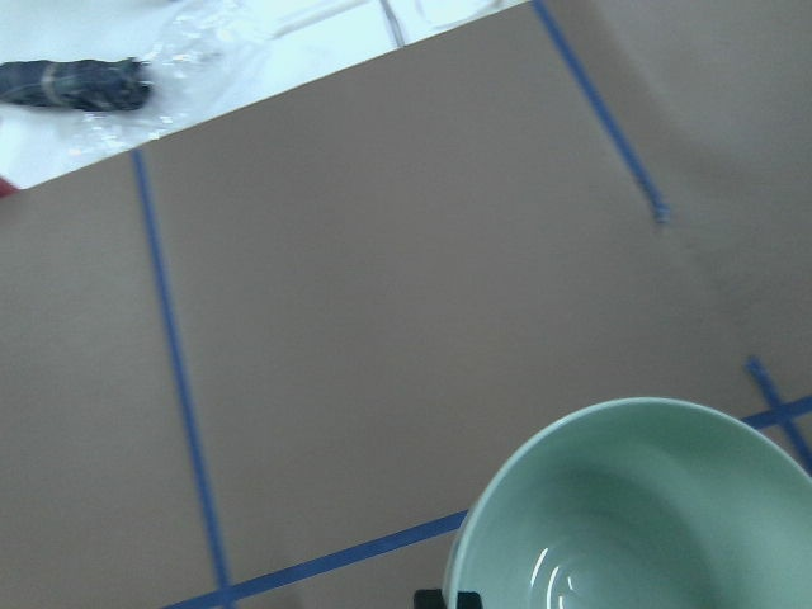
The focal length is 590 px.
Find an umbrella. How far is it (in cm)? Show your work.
Location: (91, 85)
Edge pixels: (74, 61), (75, 108)
Span in pixels = √((75 − 74)² + (108 − 61)²) = 47 px
Real span ≈ 5.2 cm
Depth = focal length × real span / span in pixels = 590 × 5.2 / 47 = 65.3 cm
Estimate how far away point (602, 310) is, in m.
0.43
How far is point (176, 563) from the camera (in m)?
0.42
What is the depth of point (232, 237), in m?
0.50
